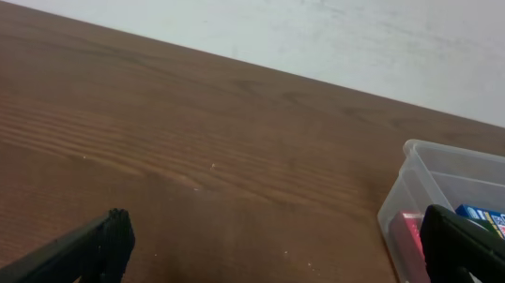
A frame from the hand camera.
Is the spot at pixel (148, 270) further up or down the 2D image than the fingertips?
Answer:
In the 2D image, the spot at pixel (148, 270) appears further down.
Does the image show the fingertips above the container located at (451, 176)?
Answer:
No.
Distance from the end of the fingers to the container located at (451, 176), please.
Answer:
It measures 0.305 meters.
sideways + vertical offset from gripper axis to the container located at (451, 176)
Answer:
Shift 0.196 meters right and 0.131 meters down.
